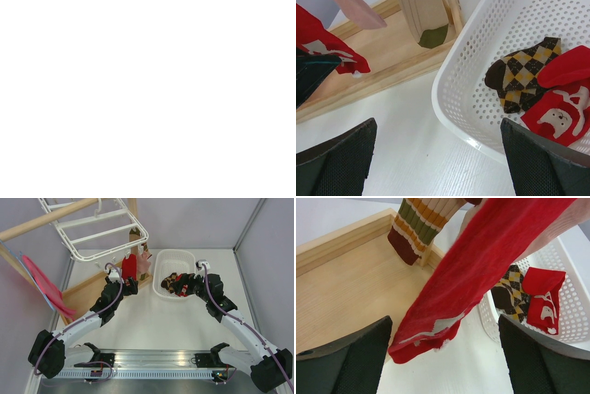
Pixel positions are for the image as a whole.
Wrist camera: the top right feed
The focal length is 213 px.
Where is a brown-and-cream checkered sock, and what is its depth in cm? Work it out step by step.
Location: (523, 71)
Edges: (498, 95), (561, 51)
Size in pixels = sqrt((561 - 498)^2 + (95 - 51)^2) = 77 px
Real size ≈ 12.0 cm
Distance from the camera = focal length * real size / size in pixels = 213 * 12.0 / 77 = 33.2 cm
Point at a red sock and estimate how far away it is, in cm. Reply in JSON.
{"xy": [567, 104], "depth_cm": 29.9}
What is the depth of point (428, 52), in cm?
41.5
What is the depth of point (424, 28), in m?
0.380
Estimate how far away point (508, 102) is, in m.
0.345
